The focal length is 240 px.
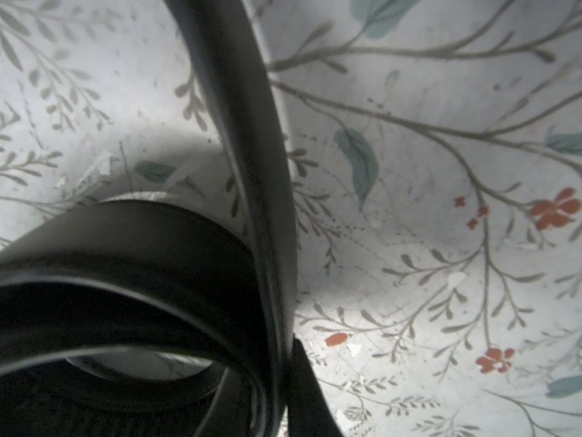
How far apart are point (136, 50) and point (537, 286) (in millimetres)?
167

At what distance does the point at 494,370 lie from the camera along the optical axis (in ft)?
0.43

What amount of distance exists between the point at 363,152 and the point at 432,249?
0.05 metres

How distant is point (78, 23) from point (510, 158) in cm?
13.6

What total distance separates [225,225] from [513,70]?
9.8 cm

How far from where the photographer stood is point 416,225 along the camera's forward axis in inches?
3.71

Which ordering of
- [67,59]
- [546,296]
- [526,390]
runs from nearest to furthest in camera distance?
[67,59] < [546,296] < [526,390]

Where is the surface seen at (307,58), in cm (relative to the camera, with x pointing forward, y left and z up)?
(6.9, -0.4, 4.2)

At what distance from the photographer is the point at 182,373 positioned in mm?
121

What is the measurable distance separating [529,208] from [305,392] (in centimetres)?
9.7

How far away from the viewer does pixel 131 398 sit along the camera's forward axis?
116 mm

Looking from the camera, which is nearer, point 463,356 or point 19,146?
point 19,146

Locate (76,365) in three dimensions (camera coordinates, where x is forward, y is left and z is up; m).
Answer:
(0.109, 0.101, -0.065)

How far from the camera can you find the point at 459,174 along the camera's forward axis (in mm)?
87

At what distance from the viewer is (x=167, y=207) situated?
83mm

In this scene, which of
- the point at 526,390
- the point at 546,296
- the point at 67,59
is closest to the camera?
the point at 67,59

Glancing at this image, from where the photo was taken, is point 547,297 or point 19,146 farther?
point 547,297

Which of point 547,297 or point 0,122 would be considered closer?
point 0,122

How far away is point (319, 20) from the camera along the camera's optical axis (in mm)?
66

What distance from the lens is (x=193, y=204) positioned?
0.09 m

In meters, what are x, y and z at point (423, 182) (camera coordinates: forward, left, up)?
(0.087, -0.045, 0.011)

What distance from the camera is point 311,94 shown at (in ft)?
0.24
